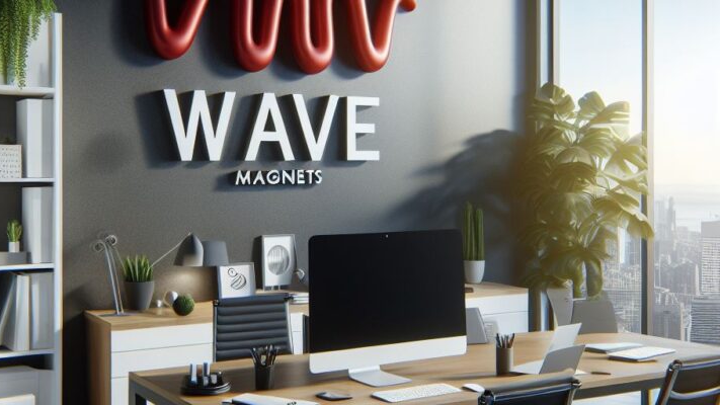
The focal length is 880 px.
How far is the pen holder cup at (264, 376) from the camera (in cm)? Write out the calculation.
Edges: (263, 365), (263, 390)
Physical size ≈ 8.9 cm
Apparent size = 390 - 365 = 25 px
Depth = focal length × physical size / apparent size = 880 × 8.9 / 25 = 313.3 cm
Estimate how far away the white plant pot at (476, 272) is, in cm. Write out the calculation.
Edges: (474, 260), (474, 284)
Physical size ≈ 17.1 cm
Apparent size = 284 - 260 = 24 px
Depth = focal length × physical size / apparent size = 880 × 17.1 / 24 = 627.0 cm
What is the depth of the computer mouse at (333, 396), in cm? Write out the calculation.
Edges: (315, 394), (352, 398)
Physical size ≈ 12.9 cm
Apparent size = √((352 - 315)² + (398 - 394)²) = 37 px
Depth = focal length × physical size / apparent size = 880 × 12.9 / 37 = 306.8 cm
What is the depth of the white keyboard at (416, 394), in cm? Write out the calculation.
Edges: (376, 399), (457, 387)
Physical size ≈ 28.7 cm
Apparent size = √((457 - 376)² + (399 - 387)²) = 82 px
Depth = focal length × physical size / apparent size = 880 × 28.7 / 82 = 308.0 cm
